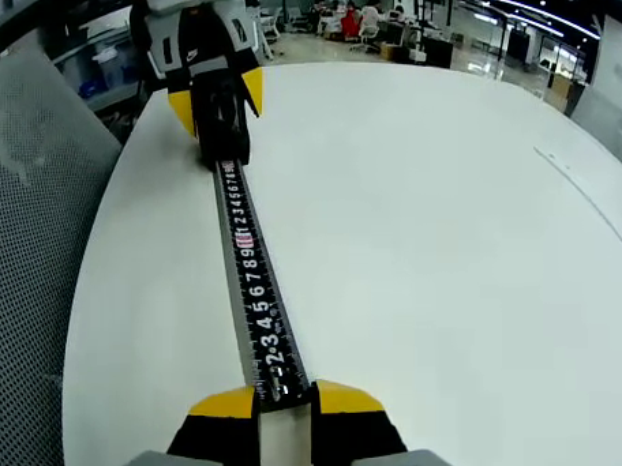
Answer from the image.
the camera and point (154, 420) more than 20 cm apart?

No.

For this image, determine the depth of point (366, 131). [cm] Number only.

32.0

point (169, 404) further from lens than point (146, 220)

No.

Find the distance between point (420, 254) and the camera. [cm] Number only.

18.8

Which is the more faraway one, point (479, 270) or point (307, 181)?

point (307, 181)

